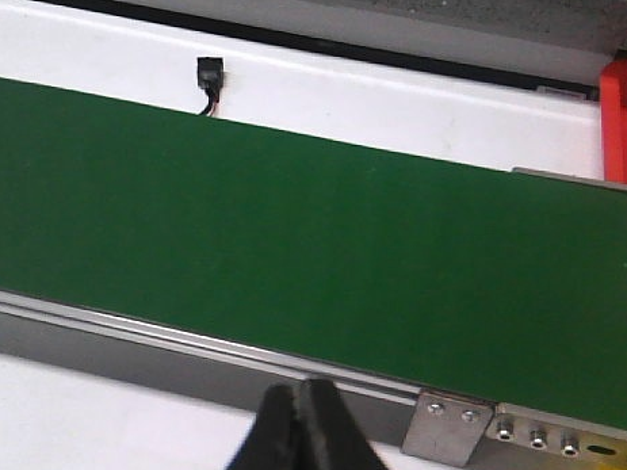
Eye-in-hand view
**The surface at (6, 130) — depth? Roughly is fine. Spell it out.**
Thirty-nine centimetres

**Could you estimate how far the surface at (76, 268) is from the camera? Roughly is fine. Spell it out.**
Thirty-three centimetres

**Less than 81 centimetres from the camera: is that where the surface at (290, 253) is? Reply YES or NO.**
YES

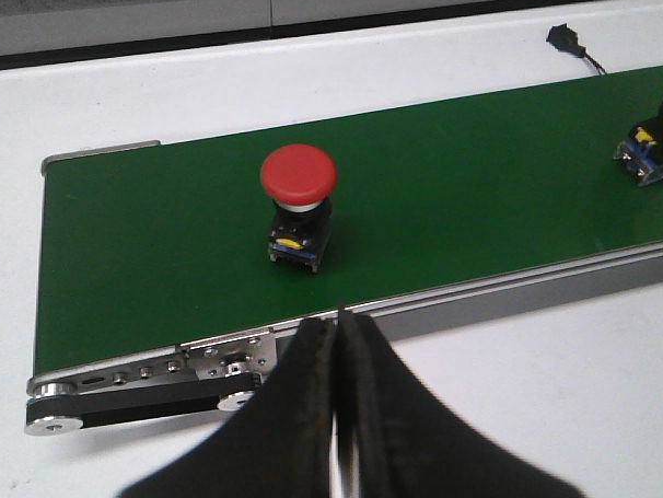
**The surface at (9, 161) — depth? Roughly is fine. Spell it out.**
Forty-five centimetres

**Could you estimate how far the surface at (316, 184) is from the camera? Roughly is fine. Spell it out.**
Twenty-six centimetres

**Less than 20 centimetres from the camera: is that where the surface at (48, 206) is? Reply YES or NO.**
NO

